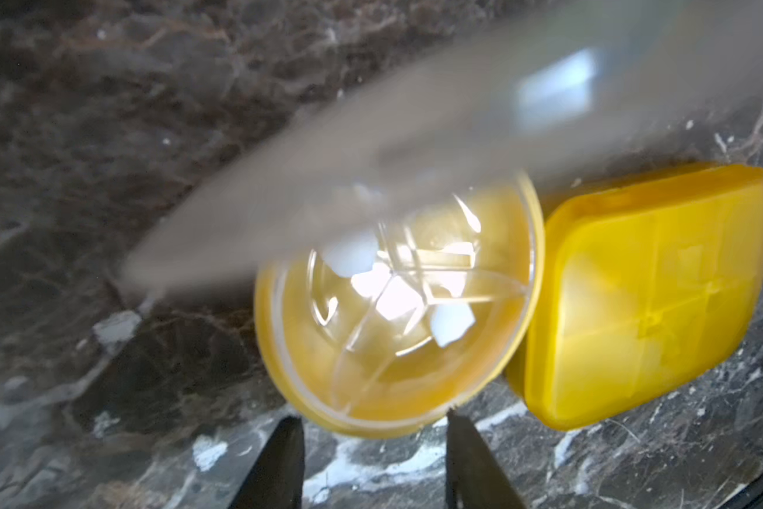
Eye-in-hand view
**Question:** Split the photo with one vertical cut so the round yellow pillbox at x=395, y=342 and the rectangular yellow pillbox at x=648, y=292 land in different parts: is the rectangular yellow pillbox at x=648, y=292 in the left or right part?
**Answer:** right

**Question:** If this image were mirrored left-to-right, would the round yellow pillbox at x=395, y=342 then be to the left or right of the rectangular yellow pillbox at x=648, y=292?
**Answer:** right

